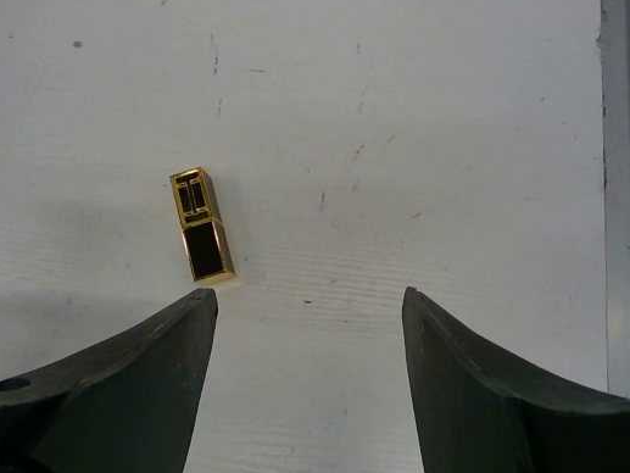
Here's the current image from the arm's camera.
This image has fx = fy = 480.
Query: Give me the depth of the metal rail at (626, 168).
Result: 12.5 in
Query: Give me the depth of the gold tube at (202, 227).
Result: 12.2 in
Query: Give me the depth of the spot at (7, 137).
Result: 14.3 in
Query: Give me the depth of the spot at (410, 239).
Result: 12.5 in
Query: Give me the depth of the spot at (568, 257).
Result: 12.0 in
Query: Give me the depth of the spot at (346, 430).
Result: 11.6 in
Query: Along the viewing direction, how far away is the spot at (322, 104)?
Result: 13.5 in
